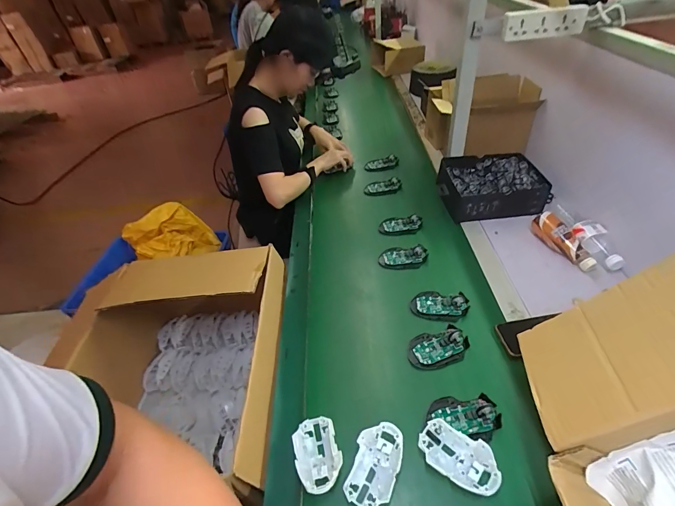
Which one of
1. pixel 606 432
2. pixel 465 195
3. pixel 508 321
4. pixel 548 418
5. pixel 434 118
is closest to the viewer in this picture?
pixel 606 432

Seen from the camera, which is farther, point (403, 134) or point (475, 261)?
point (403, 134)

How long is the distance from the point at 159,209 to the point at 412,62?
1.39m

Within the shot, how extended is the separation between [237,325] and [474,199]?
69.9 cm

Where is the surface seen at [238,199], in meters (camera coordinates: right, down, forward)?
(-0.380, -0.206, 1.365)

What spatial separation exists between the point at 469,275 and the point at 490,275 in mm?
47

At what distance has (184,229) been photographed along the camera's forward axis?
61.84 inches

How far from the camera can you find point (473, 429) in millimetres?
558

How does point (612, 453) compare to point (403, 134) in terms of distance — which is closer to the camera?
point (612, 453)

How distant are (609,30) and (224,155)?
1.10m

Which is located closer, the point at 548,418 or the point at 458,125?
the point at 548,418

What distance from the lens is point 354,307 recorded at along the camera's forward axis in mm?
776

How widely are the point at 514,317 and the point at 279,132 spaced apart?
2.899 ft

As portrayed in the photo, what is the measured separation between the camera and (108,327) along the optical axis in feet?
3.08

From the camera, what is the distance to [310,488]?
19.37 inches

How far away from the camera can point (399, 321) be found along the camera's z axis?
0.73m

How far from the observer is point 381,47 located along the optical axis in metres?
1.93

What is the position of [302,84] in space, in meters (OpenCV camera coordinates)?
(-0.105, -0.506, 1.072)

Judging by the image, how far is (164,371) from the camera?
0.89 meters

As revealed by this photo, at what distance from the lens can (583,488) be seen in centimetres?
40.9

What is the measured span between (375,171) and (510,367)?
762 mm

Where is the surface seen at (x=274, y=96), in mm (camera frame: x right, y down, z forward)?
(-197, -485, 1109)

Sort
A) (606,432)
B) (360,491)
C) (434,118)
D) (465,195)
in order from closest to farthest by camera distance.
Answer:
(606,432) < (360,491) < (465,195) < (434,118)
